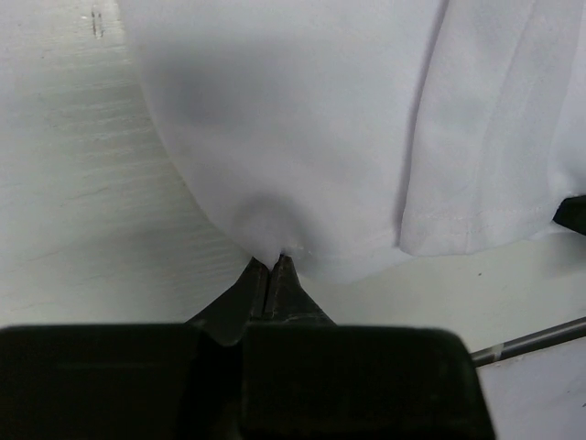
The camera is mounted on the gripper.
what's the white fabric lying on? a pale, scuffed flat surface
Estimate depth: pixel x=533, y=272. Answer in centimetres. I'd say 20.6 cm.
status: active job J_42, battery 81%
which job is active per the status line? The active job is J_42.
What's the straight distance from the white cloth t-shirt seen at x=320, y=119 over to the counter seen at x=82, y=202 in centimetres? They're about 8.6 cm apart.
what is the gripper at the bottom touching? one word fabric
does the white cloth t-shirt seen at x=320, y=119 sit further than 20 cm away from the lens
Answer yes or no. No.
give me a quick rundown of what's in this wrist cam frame A white piece of fabric lies on a pale, scuffed surface, with the black gripper at the bottom of the frame at its edge. A dark rod with a lighter band runs across the lower right, and part of another black object shows at the right edge.
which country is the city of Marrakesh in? Morocco
